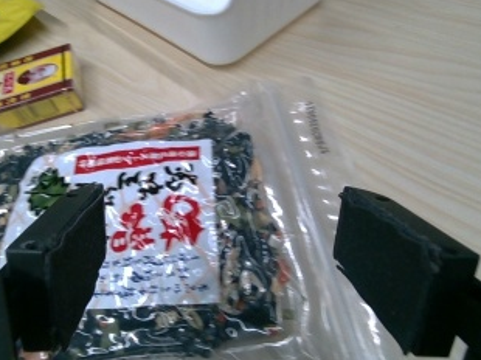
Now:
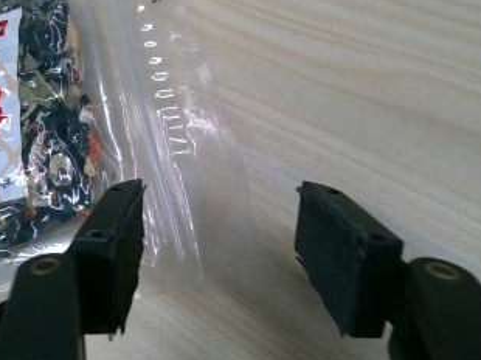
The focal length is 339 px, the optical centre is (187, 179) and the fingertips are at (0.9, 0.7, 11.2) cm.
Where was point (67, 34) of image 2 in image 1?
[252, 168]
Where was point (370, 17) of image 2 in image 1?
out of view
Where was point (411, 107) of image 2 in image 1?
out of view
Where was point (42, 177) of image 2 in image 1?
[234, 288]
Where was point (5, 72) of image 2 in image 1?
[204, 191]
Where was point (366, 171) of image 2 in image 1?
out of view
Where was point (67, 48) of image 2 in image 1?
[253, 180]
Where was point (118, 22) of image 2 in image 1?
[293, 164]
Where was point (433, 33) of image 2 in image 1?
out of view
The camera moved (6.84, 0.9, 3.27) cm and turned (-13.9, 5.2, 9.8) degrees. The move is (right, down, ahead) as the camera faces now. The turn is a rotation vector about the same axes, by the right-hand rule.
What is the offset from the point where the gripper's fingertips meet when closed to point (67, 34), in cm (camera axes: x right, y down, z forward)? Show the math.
Match in image 1: (252, 168)
Lens distortion: small
Corrected for the turn = (252, 168) rotated by (13.9, -5.2, -9.8) degrees = (213, 76)
Shift in x = 213 - 67 = 146 px
Pixels from centre = 213 - 187 = 26 px
Depth = (focal length * move right - pixels from centre * move ahead) / shift = (339 * 6.84 - 26 * 3.27) / 146 = (2318.76 - 85.02) / 146 = 2233.74 / 146 = 15.3 cm
Right of the camera = (x - centre x) * depth / focal length = (67 - 187) * 15.3 / 339 = -5.4 cm
Down from the camera = (y - centre y) * depth / focal length = (34 - 179) * 15.3 / 339 = -6.5 cm
From the fingertips = (right, down, depth) - fingertips = (-5.4, -6.5, 15.3) - (0.9, 0.7, 11.2) = (-6.3, -7.2, 4.1) cm
Between the fingers? no
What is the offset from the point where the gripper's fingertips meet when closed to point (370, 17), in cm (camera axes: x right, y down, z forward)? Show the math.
Match in image 1: out of view, so can't triangulate
Depth ~ 14.1 cm
Right of the camera = (x - centre x) * depth / focal length = (370 - 187) * 14.1 / 339 = 7.6 cm
Down from the camera = (y - centre y) * depth / focal length = (17 - 179) * 14.1 / 339 = -6.7 cm
From the fingertips = (right, down, depth) - fingertips = (7.6, -6.7, 14.1) - (0.9, 0.7, 11.2) = (6.7, -7.4, 2.9) cm
Between the fingers? no
